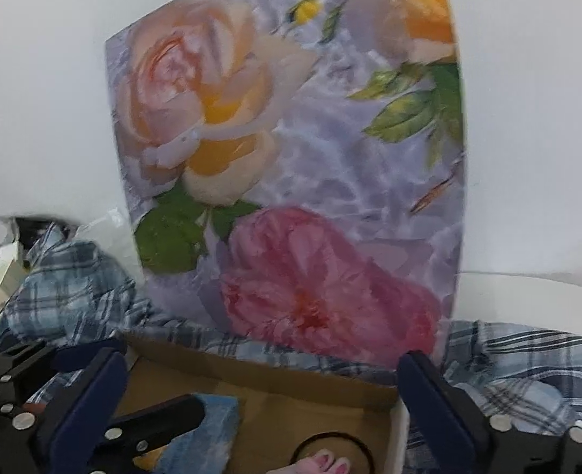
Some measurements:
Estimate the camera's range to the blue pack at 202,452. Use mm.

It's 169 mm away.

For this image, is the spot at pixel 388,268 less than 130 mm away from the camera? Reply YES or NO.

NO

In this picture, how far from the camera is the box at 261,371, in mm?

Approximately 209 mm.

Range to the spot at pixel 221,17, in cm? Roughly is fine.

It's about 19 cm away.

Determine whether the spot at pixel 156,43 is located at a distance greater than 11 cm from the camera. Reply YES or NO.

YES

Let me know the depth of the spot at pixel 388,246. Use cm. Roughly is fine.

Somewhere near 20 cm.

